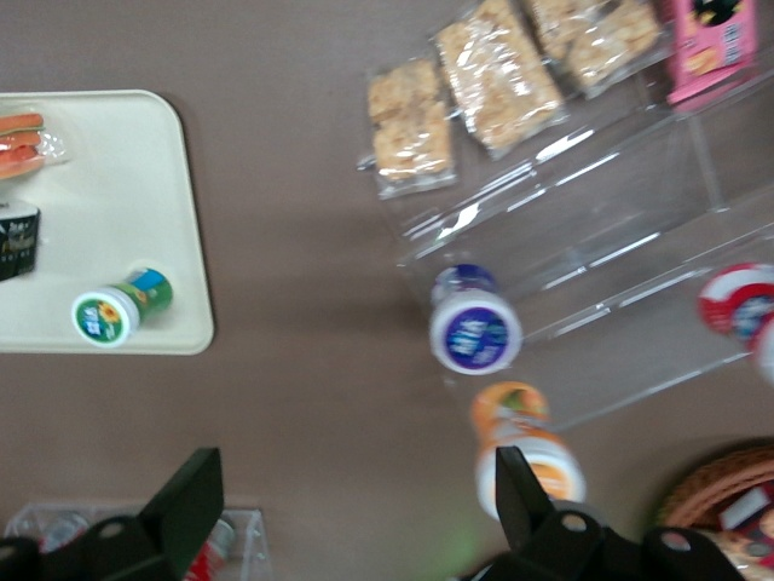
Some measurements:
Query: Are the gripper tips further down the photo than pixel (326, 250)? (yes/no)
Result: Yes.
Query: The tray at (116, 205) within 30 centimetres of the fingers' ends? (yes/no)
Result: No.
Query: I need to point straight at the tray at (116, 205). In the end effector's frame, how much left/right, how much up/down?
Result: Left: 27.0 centimetres and up: 9.9 centimetres.
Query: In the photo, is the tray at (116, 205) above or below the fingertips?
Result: Above.
